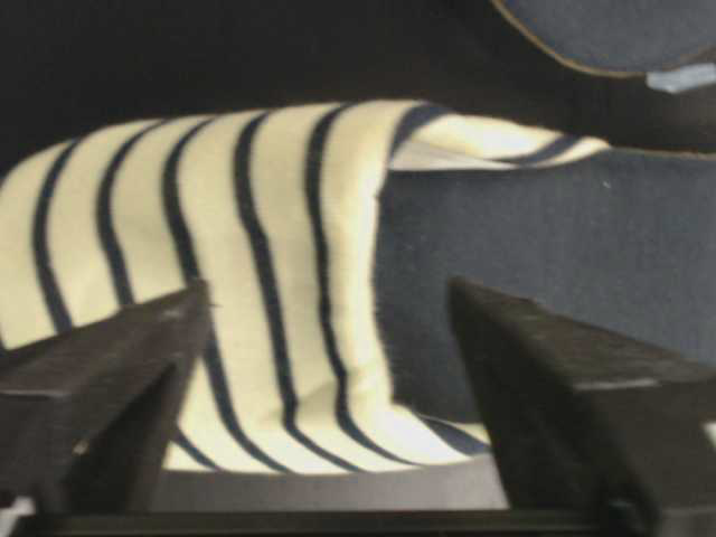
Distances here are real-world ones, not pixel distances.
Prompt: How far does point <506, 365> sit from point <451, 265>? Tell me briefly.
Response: From point <451, 265> to point <506, 365> it is 8 cm.

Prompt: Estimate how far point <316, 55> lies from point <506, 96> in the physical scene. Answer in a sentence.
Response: Measured in 3D, the distance from point <506, 96> to point <316, 55> is 5 cm.

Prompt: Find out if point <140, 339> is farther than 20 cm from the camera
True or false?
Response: false

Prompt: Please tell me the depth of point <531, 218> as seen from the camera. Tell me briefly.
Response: Looking through the camera, point <531, 218> is about 20 cm away.

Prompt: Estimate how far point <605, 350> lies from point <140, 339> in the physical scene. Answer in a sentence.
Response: The real-world distance between point <140, 339> and point <605, 350> is approximately 7 cm.

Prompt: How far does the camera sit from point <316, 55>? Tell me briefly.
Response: Looking through the camera, point <316, 55> is about 20 cm away.

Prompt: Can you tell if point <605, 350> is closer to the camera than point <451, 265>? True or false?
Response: true

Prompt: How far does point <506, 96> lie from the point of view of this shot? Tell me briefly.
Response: The camera sees point <506, 96> at a depth of 20 cm.

